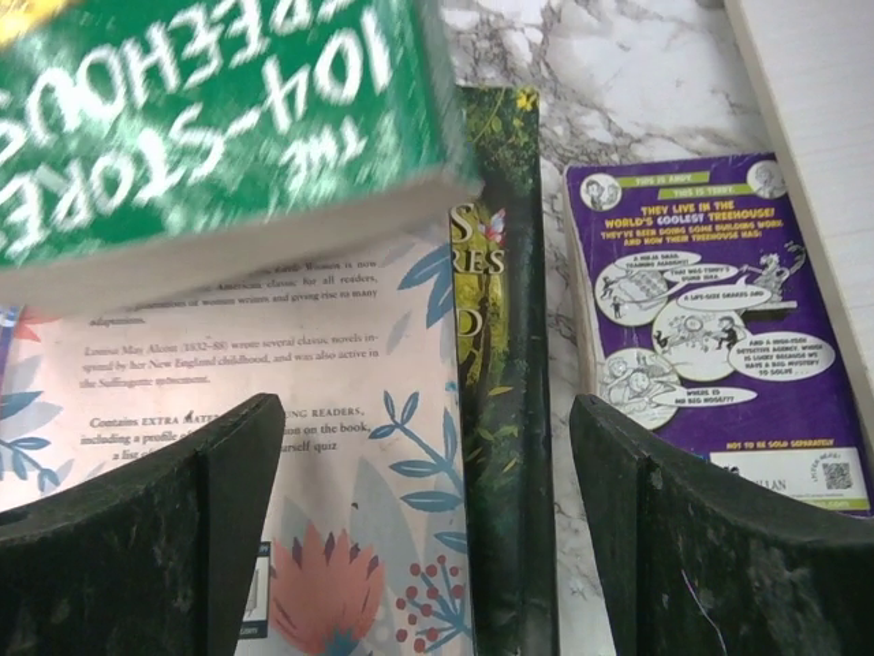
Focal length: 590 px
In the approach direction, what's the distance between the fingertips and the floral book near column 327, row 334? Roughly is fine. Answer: 3 cm.
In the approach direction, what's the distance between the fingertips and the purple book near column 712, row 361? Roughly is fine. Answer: 10 cm.
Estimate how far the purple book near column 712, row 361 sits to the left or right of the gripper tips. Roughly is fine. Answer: 14 cm to the right.
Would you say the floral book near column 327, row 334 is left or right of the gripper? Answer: Left.
